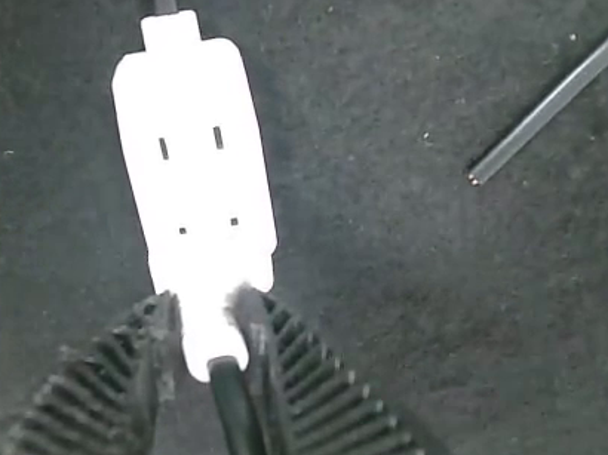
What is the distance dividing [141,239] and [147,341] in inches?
2.29

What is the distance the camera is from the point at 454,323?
0.612ft

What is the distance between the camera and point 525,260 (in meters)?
0.180

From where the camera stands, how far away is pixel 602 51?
0.520 ft

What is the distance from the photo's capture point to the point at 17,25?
0.475 feet

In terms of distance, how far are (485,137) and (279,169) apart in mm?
50

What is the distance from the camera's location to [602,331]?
0.191 metres

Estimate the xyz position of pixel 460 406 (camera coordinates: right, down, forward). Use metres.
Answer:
(0.045, 0.052, 0.199)

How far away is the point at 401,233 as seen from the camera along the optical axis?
0.571 feet

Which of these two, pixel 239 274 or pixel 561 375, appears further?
pixel 561 375

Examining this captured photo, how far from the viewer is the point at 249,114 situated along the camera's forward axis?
0.476 ft

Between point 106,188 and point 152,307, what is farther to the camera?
point 106,188

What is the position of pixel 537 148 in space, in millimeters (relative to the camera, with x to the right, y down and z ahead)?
(56, -19, 168)

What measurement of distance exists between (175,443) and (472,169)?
11.4 centimetres

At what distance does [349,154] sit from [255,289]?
1.80 inches

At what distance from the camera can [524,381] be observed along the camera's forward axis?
196 mm

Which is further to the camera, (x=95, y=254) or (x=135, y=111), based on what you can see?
(x=95, y=254)

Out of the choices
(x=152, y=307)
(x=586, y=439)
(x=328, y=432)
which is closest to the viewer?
(x=328, y=432)

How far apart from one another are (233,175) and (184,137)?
0.52 inches

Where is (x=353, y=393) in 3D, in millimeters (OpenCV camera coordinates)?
(7, 25, 101)

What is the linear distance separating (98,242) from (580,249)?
12.4 cm

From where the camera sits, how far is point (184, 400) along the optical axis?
0.623 feet

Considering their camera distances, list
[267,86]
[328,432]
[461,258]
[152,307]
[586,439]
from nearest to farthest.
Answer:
[328,432] < [152,307] < [267,86] < [461,258] < [586,439]
